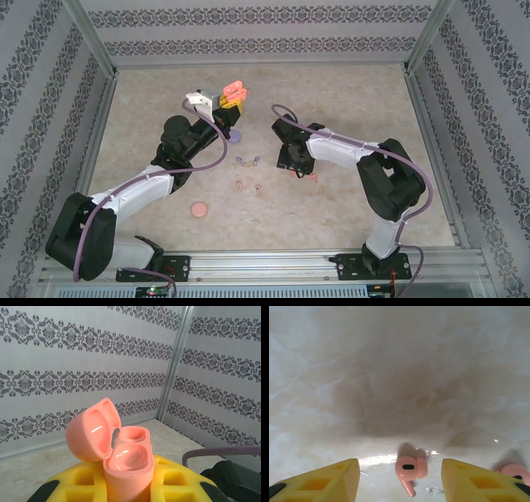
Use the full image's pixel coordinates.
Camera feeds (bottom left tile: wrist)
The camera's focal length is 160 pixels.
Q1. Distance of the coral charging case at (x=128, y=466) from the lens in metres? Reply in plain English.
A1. The camera's distance to the coral charging case at (x=128, y=466) comes out to 0.068 metres.

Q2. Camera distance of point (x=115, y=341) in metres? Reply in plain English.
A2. From the viewpoint of this photo, point (x=115, y=341) is 0.556 metres away.

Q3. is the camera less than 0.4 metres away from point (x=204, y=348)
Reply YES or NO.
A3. NO.

